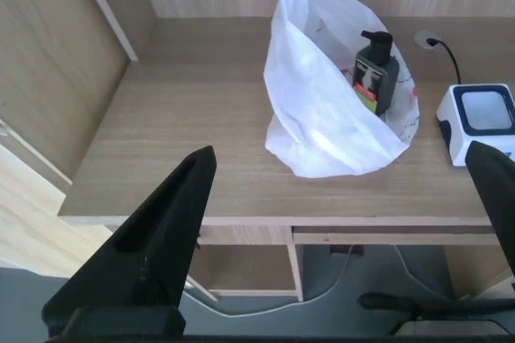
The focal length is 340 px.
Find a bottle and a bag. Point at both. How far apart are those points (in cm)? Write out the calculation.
Bottle: pixel (376, 69), depth ~ 45.6 cm
Bag: pixel (330, 138), depth ~ 42.2 cm
Difference in the image plane ~ 11.8 cm
Depth difference = 45.6 - 42.2 = 3.4 cm
Total distance = sqrt(difference in the image plane**2 + depth difference**2) = sqrt(11.8**2 + 3.4**2) = 12.3 cm
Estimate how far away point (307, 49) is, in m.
0.41
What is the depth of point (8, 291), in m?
1.11
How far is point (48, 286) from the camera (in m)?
1.12
